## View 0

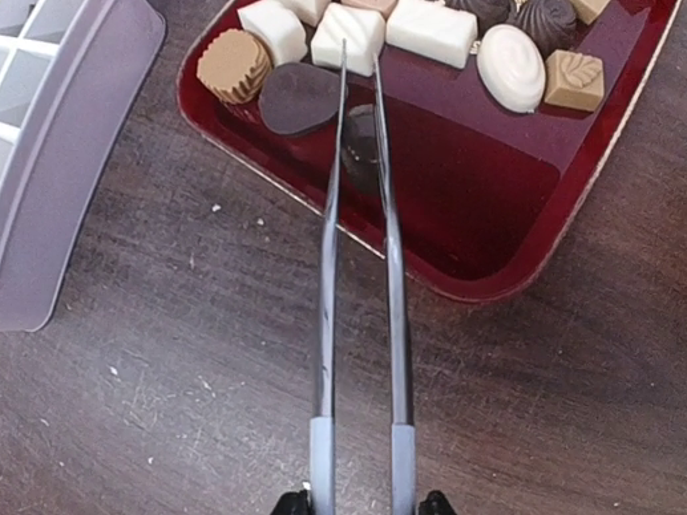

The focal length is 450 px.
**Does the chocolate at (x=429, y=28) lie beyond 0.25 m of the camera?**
no

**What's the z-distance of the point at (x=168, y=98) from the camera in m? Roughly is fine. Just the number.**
0.20

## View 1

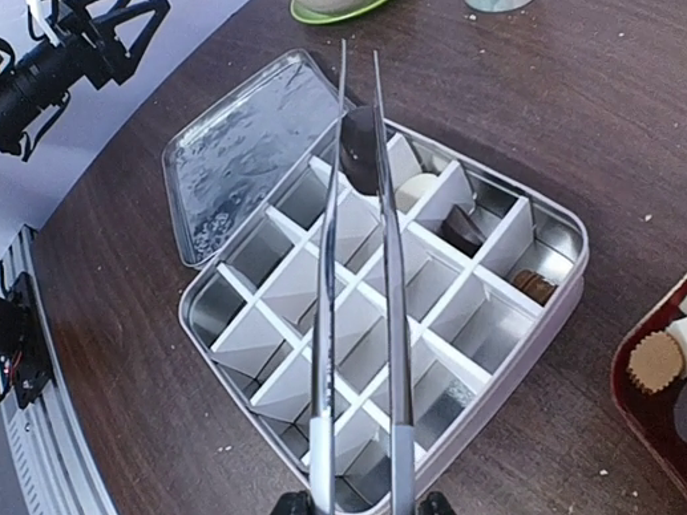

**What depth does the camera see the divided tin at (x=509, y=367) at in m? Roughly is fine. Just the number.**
0.18

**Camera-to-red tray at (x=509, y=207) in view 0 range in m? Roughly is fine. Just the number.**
0.17

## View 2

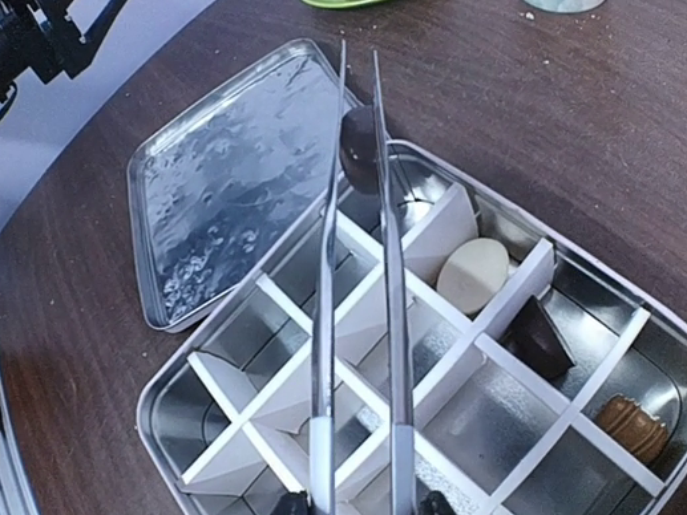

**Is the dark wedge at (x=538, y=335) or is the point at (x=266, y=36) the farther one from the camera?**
point at (x=266, y=36)

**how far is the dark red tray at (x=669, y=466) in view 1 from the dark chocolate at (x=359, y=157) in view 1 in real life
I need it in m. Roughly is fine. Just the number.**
0.20

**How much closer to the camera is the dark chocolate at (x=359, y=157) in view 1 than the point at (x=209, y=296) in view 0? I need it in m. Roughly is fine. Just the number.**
0.05

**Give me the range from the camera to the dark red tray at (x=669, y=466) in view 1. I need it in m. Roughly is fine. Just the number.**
0.16

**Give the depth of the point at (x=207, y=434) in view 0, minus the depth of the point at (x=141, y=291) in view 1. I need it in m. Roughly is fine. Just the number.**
-0.21

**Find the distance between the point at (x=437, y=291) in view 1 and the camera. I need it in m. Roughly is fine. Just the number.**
0.27

